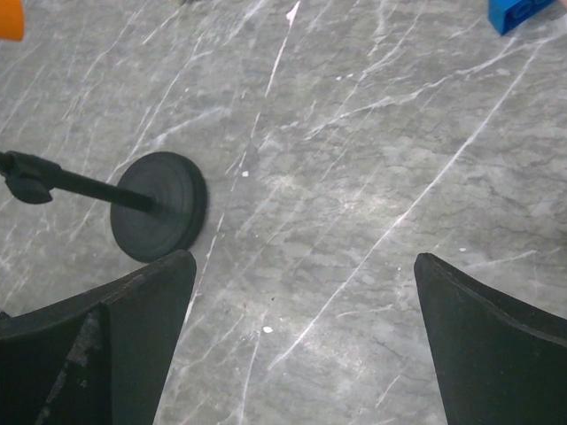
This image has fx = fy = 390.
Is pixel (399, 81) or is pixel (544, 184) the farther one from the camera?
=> Pixel (399, 81) is the farther one.
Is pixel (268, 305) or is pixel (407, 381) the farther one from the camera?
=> Pixel (268, 305) is the farther one.
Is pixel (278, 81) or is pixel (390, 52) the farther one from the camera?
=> Pixel (278, 81) is the farther one.
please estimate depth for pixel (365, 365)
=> Somewhere near 28.7 cm.
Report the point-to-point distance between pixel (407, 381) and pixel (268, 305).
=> Just about 12.7 cm.
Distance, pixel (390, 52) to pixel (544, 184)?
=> Looks like 16.1 cm.
